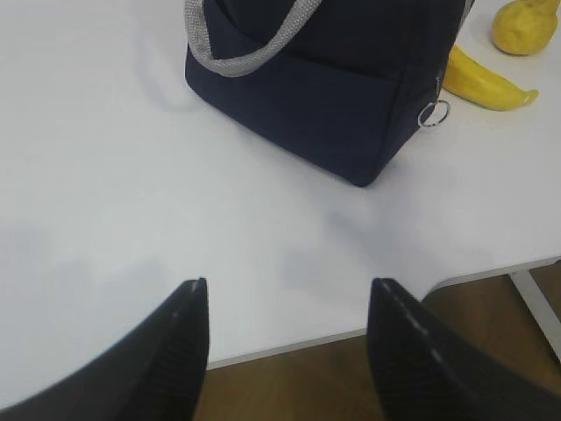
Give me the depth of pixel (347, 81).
290 millimeters.
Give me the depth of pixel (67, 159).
356 millimeters.
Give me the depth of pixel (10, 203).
323 millimeters.
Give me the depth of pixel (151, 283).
292 millimeters.
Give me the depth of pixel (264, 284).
299 millimeters.
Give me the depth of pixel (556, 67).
502 millimeters.
